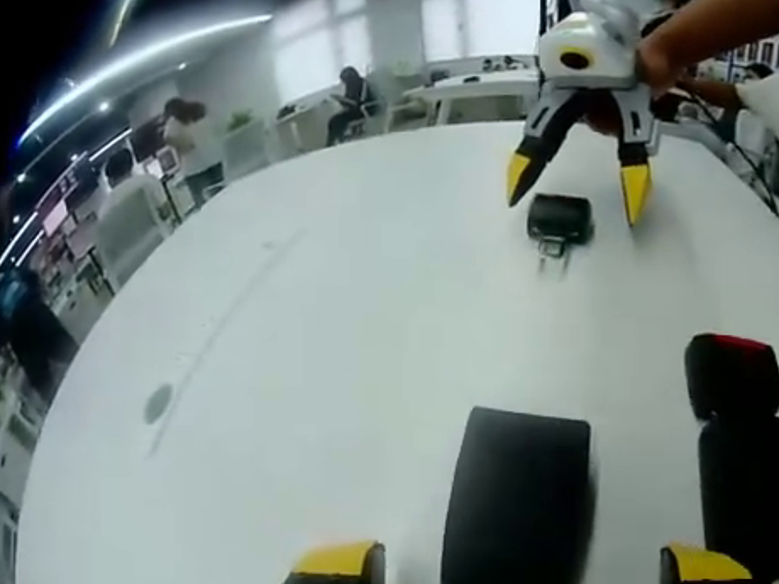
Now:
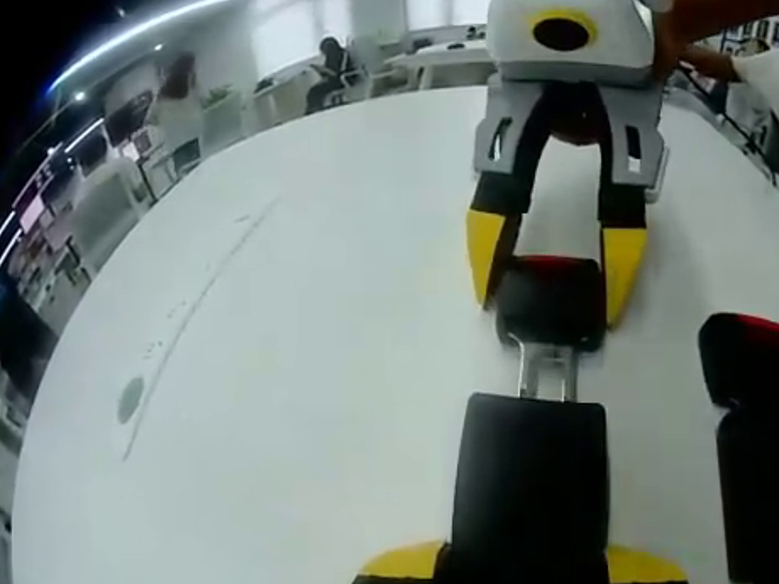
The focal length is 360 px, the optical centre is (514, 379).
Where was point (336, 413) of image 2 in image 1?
[354, 422]
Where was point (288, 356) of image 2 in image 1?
[312, 371]
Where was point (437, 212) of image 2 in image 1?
[451, 245]
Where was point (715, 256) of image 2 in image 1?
[709, 283]
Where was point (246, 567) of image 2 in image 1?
[262, 554]
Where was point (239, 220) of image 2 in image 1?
[266, 245]
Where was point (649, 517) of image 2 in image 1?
[631, 519]
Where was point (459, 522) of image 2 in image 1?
[455, 511]
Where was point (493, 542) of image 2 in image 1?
[483, 528]
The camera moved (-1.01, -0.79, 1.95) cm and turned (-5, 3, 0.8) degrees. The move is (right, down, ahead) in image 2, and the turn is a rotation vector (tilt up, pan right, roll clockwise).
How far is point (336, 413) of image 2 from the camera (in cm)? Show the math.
Same point in image 1: (354, 422)
Lens distortion: too large to triangulate
Estimated depth ≈ 15.6 cm
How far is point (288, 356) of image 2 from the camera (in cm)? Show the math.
Same point in image 1: (312, 371)
Lens distortion: too large to triangulate
Estimated depth ≈ 17.6 cm
